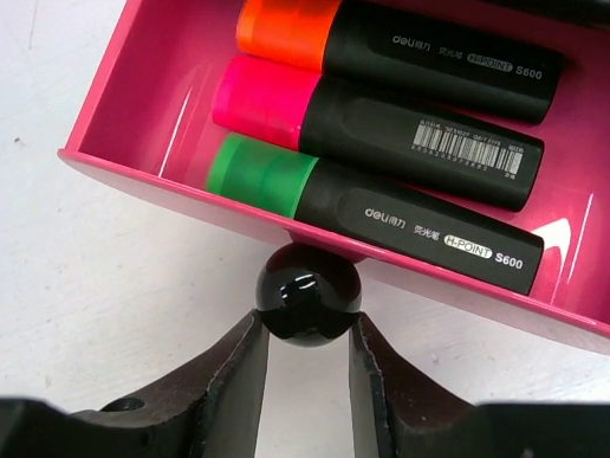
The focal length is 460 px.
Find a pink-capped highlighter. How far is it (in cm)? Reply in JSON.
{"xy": [400, 129], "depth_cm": 13.8}
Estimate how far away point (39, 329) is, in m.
0.32
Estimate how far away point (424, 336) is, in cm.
27.7
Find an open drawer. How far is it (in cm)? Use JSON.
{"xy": [125, 94], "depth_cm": 15.3}
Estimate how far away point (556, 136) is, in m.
0.15
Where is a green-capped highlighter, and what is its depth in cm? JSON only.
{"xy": [411, 224], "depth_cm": 12.7}
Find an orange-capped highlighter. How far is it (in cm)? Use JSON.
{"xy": [423, 52], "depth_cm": 13.8}
